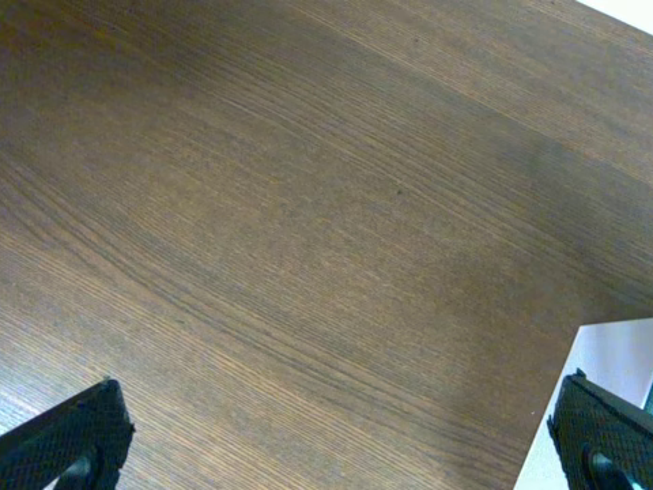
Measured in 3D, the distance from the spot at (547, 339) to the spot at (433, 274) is 0.10 m.
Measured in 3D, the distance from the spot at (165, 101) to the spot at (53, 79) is 0.09 m.
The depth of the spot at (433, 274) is 0.34 m.
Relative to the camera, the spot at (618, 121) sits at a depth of 0.37 m.
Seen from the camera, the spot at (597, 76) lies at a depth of 0.38 m.
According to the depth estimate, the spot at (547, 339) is 0.32 m from the camera.
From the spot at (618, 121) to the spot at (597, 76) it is 0.05 m.
